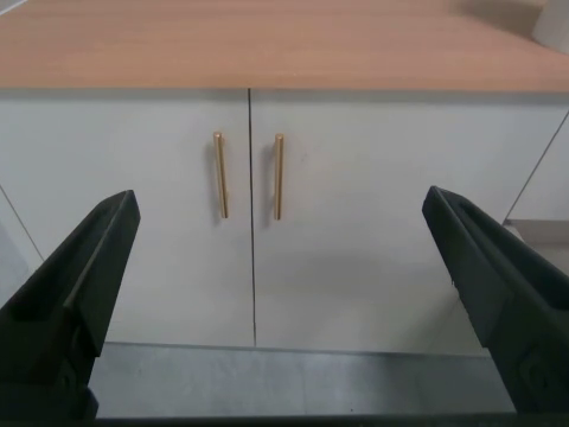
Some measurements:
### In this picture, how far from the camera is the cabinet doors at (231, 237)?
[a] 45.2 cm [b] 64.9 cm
[b] 64.9 cm

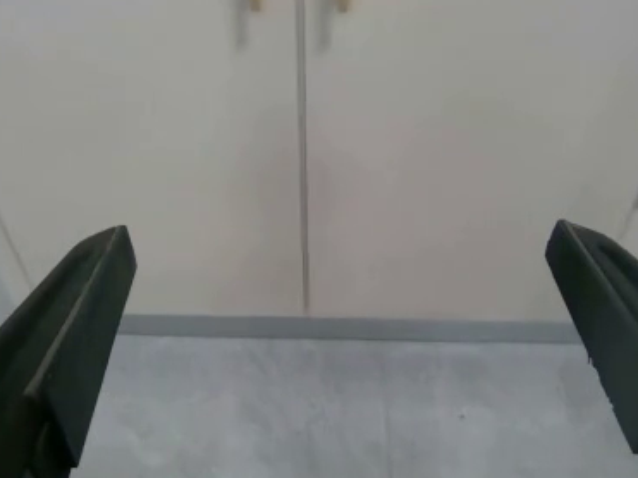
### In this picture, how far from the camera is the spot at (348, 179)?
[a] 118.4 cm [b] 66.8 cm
[b] 66.8 cm

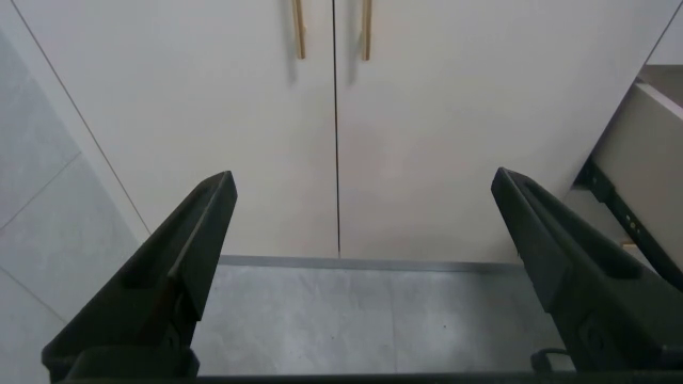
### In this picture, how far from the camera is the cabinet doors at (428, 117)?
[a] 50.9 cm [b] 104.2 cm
[a] 50.9 cm

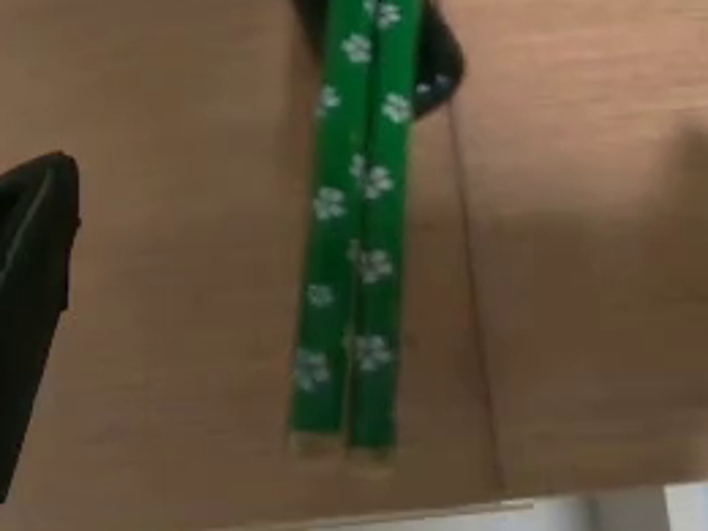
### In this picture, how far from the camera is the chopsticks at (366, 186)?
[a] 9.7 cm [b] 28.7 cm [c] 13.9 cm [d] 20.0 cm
[c] 13.9 cm

